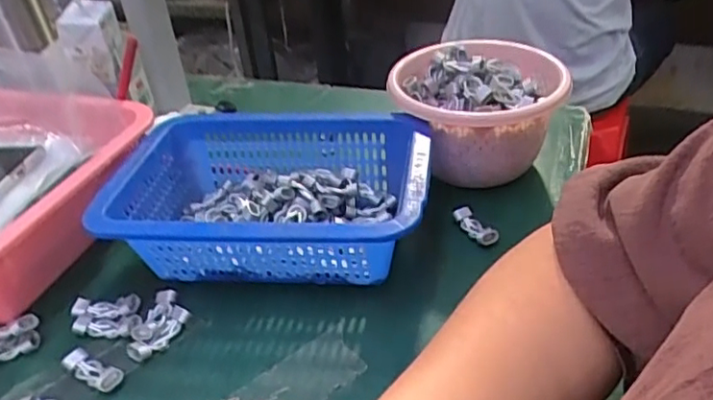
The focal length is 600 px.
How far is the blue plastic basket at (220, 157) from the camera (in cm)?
44.9
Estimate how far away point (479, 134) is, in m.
0.471
